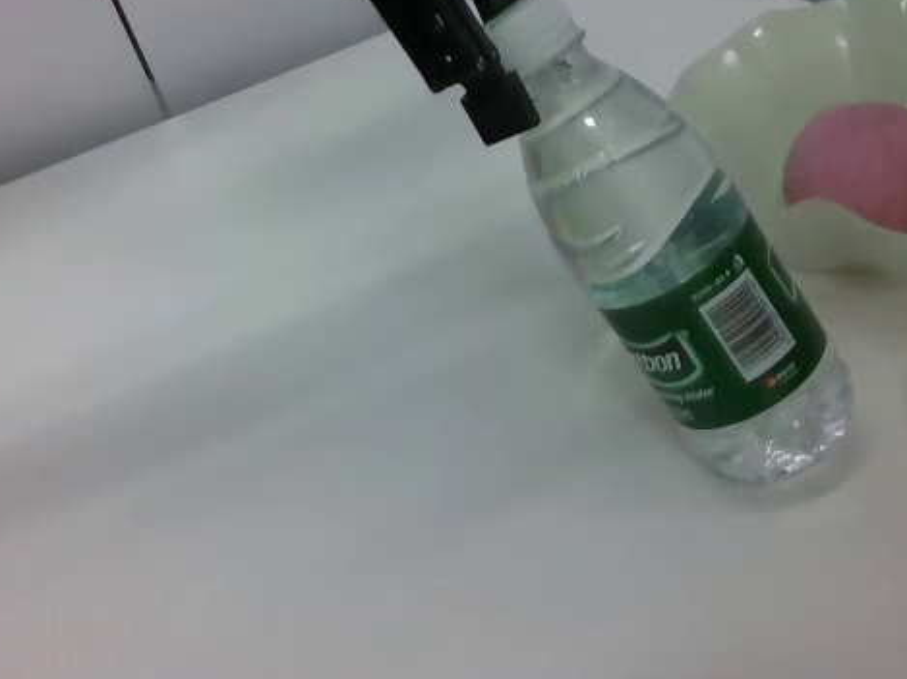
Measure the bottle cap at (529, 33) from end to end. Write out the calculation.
True size ≈ 2.5 cm
Endpoints: (501, 54), (566, 8)
Size in pixels = sqrt((566 - 501)^2 + (54 - 8)^2) = 80 px
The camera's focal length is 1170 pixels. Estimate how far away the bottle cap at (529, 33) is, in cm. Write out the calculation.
Depth = focal length * true size / size in pixels = 1170 * 2.5 / 80 = 36.6 cm
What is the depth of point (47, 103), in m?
0.847
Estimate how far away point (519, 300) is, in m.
0.545
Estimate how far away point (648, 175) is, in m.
0.366
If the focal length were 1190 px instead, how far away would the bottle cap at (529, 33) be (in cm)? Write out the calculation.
Depth = focal length * true size / size in pixels = 1190 * 2.5 / 80 = 37.2 cm
